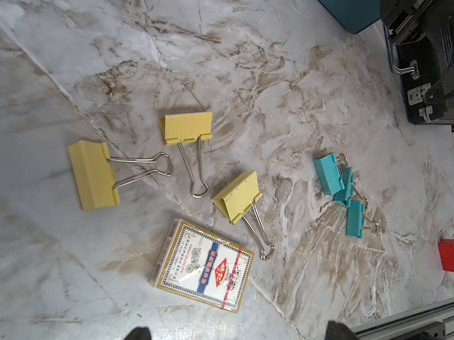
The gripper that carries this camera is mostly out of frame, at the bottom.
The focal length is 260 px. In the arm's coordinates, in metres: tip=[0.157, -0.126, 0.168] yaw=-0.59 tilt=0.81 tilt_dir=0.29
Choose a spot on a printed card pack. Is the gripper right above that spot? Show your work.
Printed card pack: pixel (203, 267)
Where the gripper would land: (136, 272)
Gap right in the picture: about 0.054 m
Gap up in the picture: about 0.002 m
Picture right, in the arm's axes = (cos(yaw), sin(yaw)) = (cos(-0.59), sin(-0.59)) = (0.831, -0.556)
Picture up, in the arm's axes = (-sin(yaw), cos(yaw)) = (0.556, 0.831)
Move = gap right * picture right + gap up * picture up = 0.054 * (0.831, -0.556) + 0.002 * (0.556, 0.831) = (0.046, -0.028) m
New position = tip + move = (0.157, -0.126) + (0.046, -0.028) = (0.203, -0.154) m
Distance to move = sqrt(0.046^2 + (-0.028)^2) = 0.054 m
Lined up (within 0.02 m)? 0.054 >= 0.02, so no
